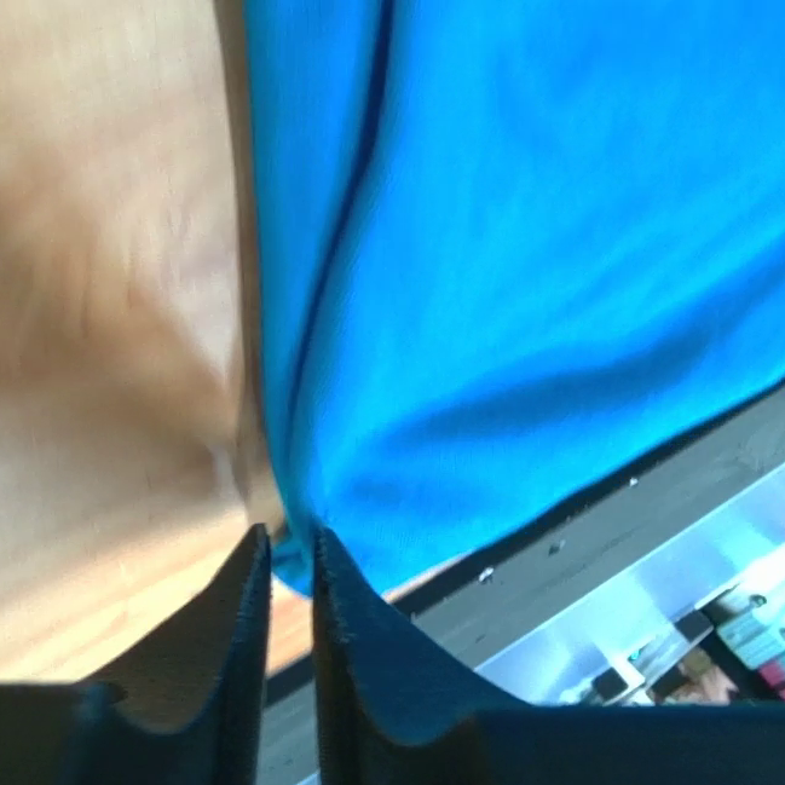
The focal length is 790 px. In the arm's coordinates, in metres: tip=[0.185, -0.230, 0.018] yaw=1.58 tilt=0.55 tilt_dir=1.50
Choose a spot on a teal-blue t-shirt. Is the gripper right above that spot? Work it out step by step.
Teal-blue t-shirt: pixel (600, 236)
Going straight down, the gripper lands at: (253, 489)
Error right in the picture ≈ 0.068 m
Error up in the picture ≈ 0.041 m
Picture right, in the arm's axes = (cos(yaw), sin(yaw)) = (cos(1.58), sin(1.58)) = (-0.009, 1.000)
Picture up, in the arm's axes = (-sin(yaw), cos(yaw)) = (-1.000, -0.009)
Move = error right × picture right + error up × picture up = 0.068 × (-0.009, 1.000) + 0.041 × (-1.000, -0.009) = (-0.042, 0.068) m
Goal = tip + move = (0.185, -0.230) + (-0.042, 0.068) = (0.143, -0.162) m
Length of the move = √((-0.042)² + 0.068²) = 0.080 m
Lined up (within 0.02 m)? 0.080 ≥ 0.02, so no
